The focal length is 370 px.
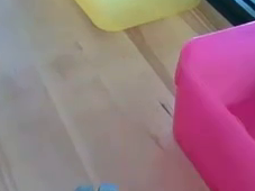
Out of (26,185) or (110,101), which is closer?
(26,185)

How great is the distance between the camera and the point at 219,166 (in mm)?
218

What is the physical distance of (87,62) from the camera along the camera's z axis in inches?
12.09

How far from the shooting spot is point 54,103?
0.894ft

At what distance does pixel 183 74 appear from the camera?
221 mm

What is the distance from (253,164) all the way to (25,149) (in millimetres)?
141

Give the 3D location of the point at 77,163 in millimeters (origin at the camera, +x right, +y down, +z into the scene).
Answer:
(-33, 45, 239)

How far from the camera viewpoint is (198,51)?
0.233 meters

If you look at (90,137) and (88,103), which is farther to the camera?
(88,103)

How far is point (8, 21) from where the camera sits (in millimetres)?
333

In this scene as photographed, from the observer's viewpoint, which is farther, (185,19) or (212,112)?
(185,19)

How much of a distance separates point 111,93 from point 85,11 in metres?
0.100

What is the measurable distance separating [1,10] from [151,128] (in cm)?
18.8

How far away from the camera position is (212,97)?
0.670 ft

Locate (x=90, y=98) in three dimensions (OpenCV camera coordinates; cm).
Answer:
(-2.9, 0.2, 28.0)

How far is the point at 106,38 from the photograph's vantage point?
33.0cm
